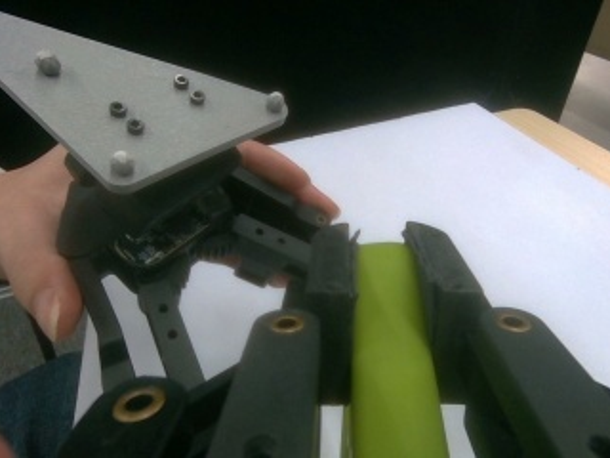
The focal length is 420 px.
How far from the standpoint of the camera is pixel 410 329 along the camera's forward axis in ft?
0.267

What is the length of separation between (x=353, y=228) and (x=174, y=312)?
0.256 m

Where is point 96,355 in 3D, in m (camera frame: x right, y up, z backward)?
(-0.145, -0.089, -0.303)

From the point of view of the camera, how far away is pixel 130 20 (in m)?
0.756

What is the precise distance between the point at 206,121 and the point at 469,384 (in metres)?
0.105

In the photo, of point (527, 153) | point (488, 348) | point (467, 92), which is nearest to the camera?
point (488, 348)

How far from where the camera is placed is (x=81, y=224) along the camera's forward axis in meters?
0.151

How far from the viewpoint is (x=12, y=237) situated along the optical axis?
158mm

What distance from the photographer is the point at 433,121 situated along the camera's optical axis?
1.771ft

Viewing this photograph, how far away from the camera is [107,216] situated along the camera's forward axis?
15.1 cm

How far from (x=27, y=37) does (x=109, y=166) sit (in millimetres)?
49

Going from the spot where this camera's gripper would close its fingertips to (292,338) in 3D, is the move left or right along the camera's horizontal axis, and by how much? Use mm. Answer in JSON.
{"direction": "left", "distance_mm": 21}

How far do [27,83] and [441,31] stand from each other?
1.228m

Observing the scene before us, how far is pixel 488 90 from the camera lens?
133.6cm

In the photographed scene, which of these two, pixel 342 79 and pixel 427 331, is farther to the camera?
pixel 342 79

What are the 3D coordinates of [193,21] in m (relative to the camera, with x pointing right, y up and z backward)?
(-0.212, 0.398, -0.814)

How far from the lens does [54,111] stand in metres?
0.118

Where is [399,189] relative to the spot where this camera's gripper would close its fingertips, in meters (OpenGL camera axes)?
(0.081, 0.048, -0.317)

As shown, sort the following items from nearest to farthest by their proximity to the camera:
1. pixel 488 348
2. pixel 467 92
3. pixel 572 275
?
pixel 488 348
pixel 572 275
pixel 467 92

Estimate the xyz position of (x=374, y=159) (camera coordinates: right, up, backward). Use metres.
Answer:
(0.082, 0.081, -0.478)

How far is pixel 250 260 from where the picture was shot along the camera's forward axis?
182mm

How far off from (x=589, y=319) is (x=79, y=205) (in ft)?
1.065

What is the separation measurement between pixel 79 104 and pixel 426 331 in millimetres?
111

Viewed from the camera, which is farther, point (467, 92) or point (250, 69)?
point (467, 92)

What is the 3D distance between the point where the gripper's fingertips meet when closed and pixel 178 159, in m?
0.063

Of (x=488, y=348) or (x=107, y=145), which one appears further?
(x=107, y=145)

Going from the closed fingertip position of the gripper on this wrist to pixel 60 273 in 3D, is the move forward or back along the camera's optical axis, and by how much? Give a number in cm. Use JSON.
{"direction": "forward", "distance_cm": 3.6}
